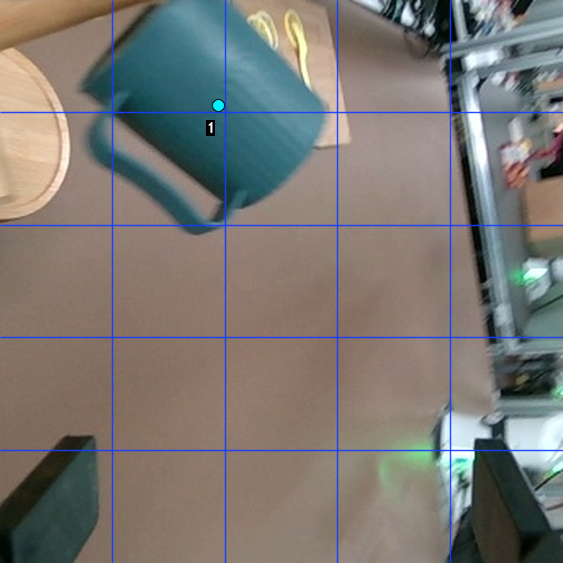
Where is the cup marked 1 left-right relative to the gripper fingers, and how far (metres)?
My estimate is 0.038 metres to the left.
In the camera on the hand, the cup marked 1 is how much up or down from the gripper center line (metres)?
That's 0.097 metres up, gripper frame.
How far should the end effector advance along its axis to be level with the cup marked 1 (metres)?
I'd say 0.122 metres.
